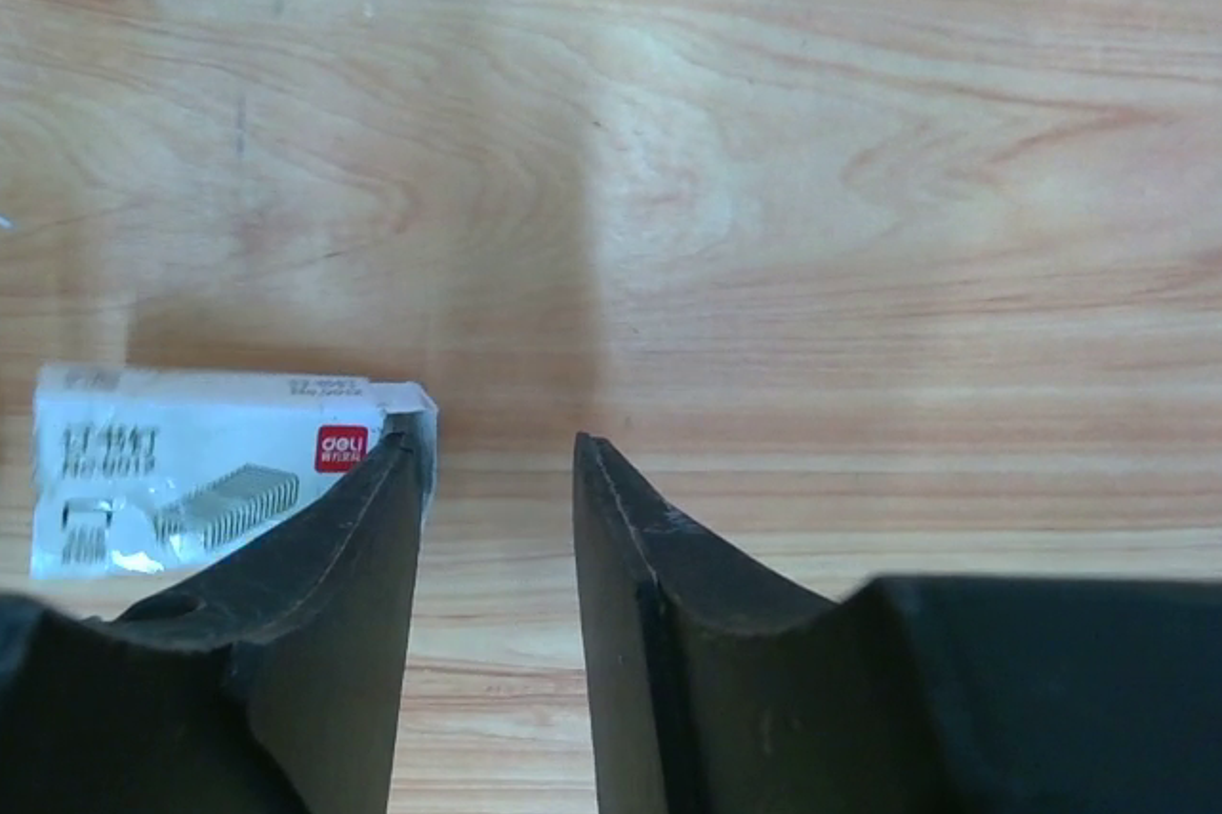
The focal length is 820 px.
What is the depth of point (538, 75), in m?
0.14
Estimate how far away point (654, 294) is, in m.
0.15
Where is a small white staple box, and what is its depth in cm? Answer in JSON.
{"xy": [182, 456], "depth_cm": 14.0}
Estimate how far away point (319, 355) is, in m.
0.15
